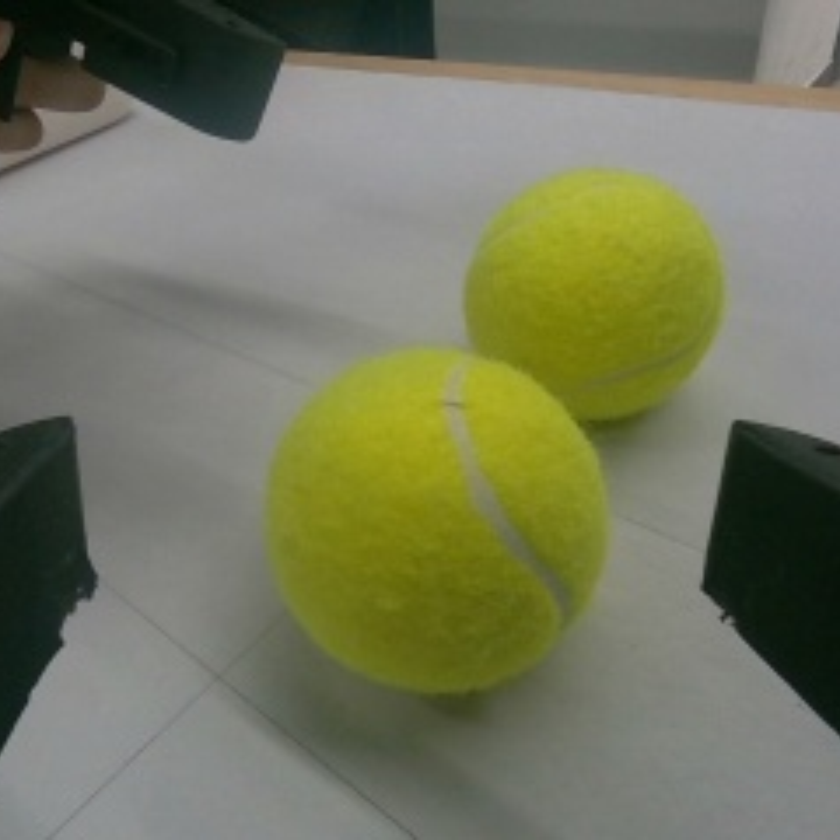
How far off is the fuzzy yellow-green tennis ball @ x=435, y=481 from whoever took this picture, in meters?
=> 0.124 meters.
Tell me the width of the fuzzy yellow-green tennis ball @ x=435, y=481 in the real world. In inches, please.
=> 2.4 inches.
